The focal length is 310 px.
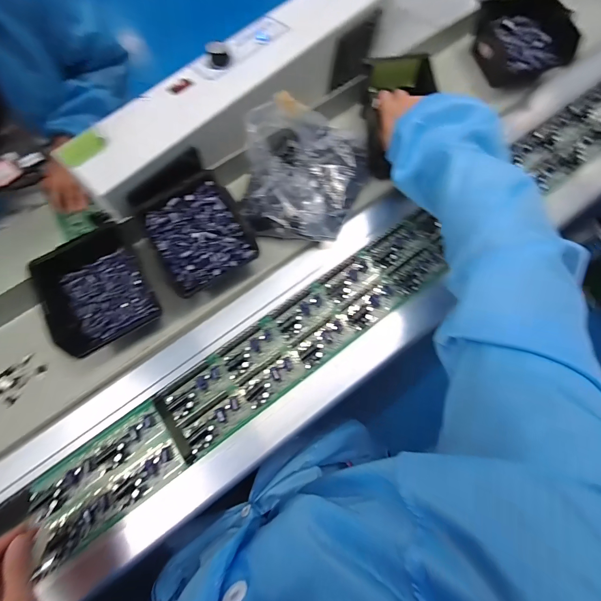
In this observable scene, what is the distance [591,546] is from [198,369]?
0.364m

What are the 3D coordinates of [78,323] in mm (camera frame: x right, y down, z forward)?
(-281, 29, 388)

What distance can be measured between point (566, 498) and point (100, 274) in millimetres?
492

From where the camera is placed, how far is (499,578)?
0.454 ft

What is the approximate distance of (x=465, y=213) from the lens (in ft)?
0.929

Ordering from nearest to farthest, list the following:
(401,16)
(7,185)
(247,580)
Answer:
(247,580) < (7,185) < (401,16)

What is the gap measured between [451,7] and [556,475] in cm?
75.7

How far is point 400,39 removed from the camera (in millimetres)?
609

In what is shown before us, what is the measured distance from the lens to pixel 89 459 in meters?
0.366

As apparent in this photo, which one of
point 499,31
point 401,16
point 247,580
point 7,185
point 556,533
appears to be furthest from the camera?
point 401,16

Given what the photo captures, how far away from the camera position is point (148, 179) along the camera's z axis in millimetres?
408

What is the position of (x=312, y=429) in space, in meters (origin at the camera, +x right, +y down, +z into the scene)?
(0.021, 0.232, 0.551)

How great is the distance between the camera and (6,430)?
14.83 inches

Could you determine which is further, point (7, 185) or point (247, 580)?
point (7, 185)

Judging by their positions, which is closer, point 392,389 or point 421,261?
point 421,261

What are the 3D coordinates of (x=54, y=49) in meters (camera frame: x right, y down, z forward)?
(-0.428, -0.437, 0.534)

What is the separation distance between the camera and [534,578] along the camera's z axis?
131 millimetres

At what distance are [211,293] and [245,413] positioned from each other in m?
0.165

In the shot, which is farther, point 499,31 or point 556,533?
point 499,31

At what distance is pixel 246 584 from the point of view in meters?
0.231

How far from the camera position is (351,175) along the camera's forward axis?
0.419 metres

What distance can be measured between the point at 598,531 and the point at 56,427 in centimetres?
50.5

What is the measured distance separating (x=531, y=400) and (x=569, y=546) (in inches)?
2.87
